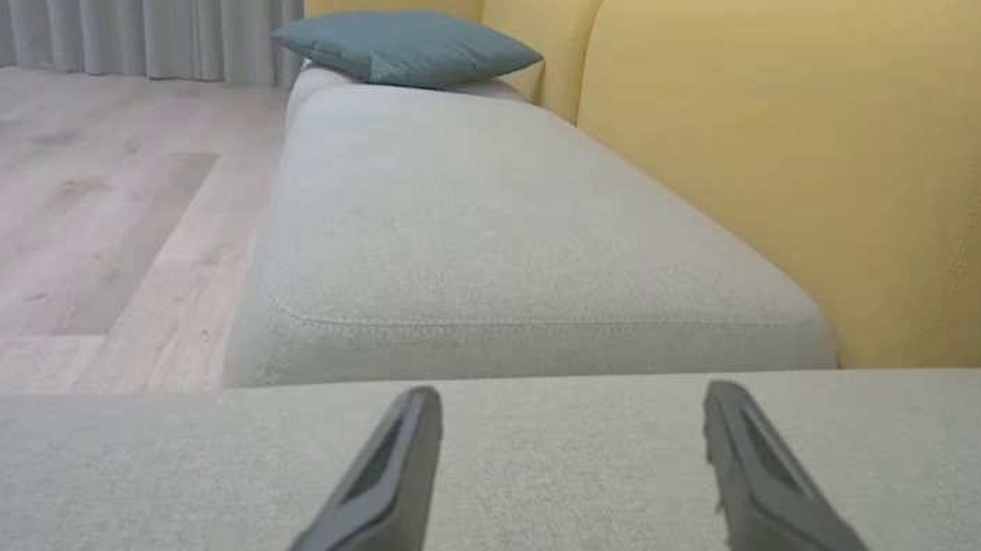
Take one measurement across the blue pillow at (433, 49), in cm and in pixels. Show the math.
True size ≈ 58.2 cm
Endpoints: (290, 49), (532, 49)
Size in the image = 532 − 290 = 242 px
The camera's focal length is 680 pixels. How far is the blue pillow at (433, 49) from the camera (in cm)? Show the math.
Depth = focal length × true size ÷ size in the image = 680 × 58.2 ÷ 242 = 163.5 cm
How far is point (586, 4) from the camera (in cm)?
153.4
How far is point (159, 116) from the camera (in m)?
2.470
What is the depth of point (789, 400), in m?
0.419
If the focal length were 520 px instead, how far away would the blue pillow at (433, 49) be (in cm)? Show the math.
Depth = focal length × true size ÷ size in the image = 520 × 58.2 ÷ 242 = 125.1 cm
